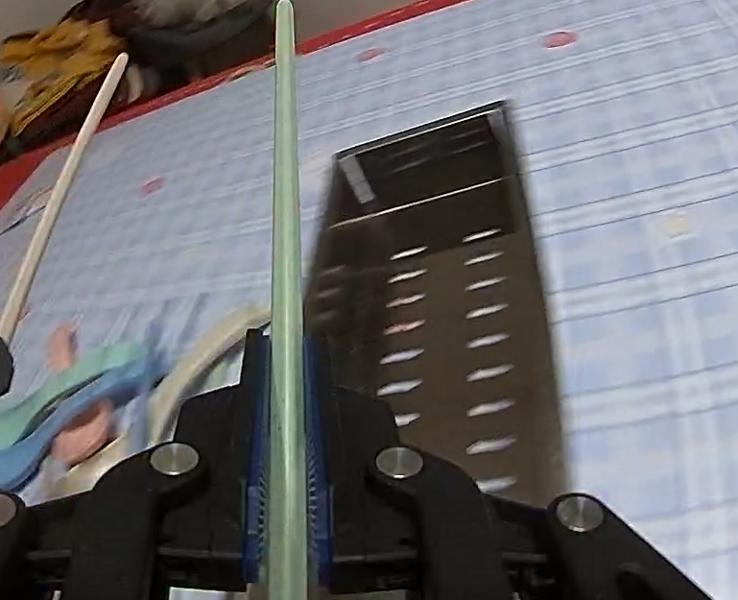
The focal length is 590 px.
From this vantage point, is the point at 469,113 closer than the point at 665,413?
No

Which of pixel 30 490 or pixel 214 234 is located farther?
pixel 214 234

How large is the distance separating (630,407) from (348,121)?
30.4 cm

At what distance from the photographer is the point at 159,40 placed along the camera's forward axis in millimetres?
1002

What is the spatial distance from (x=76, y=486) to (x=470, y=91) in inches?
13.09

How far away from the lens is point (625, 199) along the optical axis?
0.833ft

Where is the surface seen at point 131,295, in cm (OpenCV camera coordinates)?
(-15.5, 0.0, 36.9)

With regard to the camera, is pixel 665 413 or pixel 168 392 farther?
pixel 168 392

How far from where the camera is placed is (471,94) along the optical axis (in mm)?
374

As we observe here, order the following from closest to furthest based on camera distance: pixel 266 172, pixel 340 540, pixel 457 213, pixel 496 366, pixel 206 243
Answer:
pixel 340 540 < pixel 496 366 < pixel 457 213 < pixel 206 243 < pixel 266 172

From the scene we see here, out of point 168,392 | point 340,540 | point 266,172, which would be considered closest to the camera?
point 340,540

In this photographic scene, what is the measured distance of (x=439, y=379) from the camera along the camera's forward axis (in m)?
0.232

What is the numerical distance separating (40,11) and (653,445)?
141.0cm

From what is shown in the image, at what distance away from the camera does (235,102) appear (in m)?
0.542

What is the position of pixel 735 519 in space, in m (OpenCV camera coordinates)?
(0.112, 0.071, 0.146)

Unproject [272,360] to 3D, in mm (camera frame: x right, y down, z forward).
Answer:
(-19, 12, 114)

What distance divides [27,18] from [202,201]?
1031 mm

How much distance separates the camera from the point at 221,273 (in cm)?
34.7

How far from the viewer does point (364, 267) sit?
28.7 centimetres

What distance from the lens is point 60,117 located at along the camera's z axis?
0.858m

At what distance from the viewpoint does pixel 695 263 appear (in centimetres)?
21.4

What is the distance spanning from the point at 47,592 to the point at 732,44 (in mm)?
397

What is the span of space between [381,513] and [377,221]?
9.77 inches
